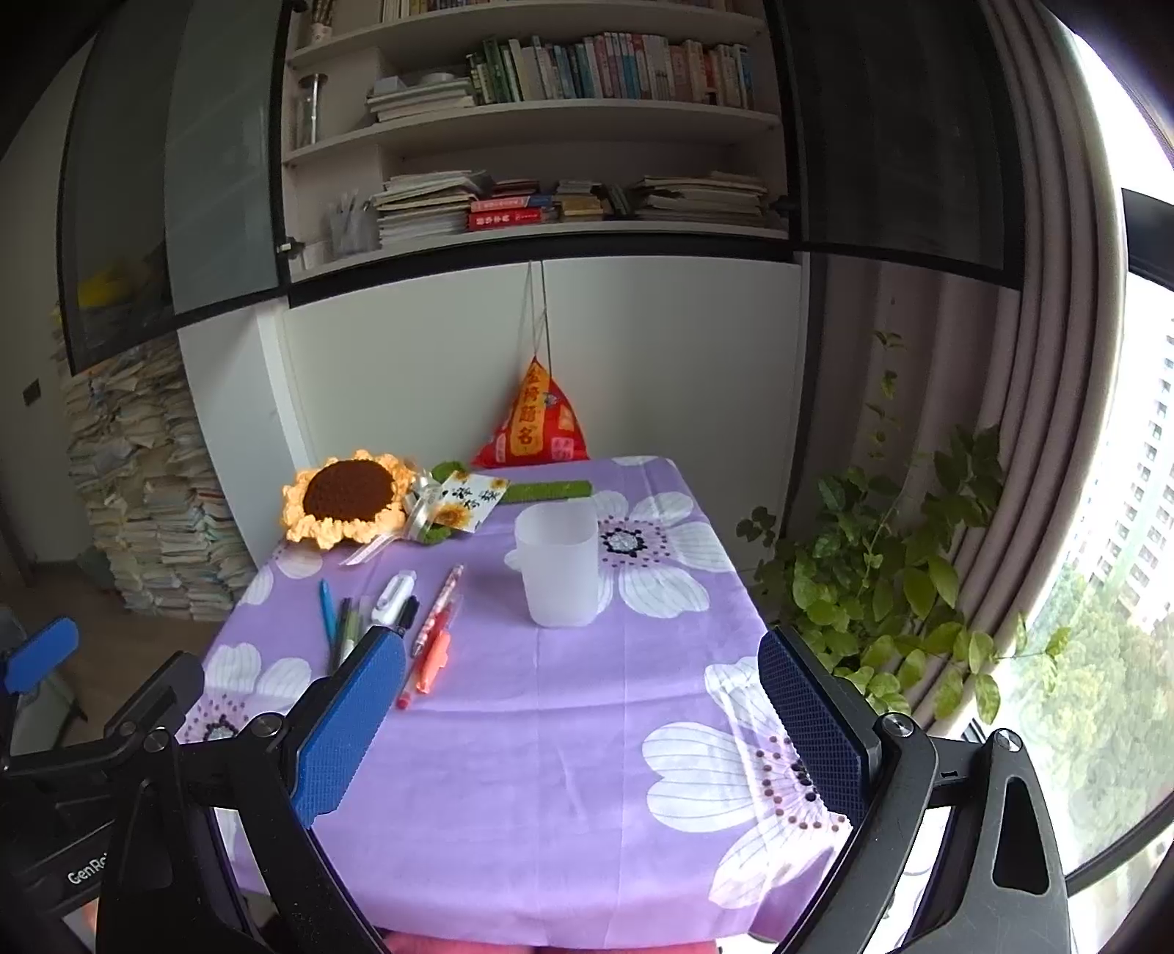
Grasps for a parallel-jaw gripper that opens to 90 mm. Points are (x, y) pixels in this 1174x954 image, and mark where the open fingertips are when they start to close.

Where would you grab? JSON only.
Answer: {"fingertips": [[508, 555], [609, 546]]}

